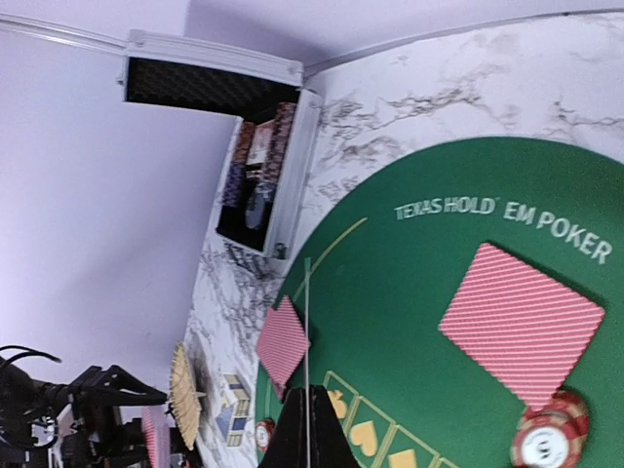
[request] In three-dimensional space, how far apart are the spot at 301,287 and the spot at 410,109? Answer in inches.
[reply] Roughly 8.3 inches.
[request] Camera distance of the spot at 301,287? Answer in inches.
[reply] Roughly 14.1 inches.
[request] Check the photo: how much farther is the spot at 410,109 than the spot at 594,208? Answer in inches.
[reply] Roughly 5.4 inches.
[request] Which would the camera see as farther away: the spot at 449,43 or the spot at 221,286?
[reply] The spot at 221,286.
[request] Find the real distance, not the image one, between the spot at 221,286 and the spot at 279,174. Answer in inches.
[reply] Roughly 11.0 inches.
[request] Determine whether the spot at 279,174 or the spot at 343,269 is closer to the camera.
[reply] The spot at 343,269.
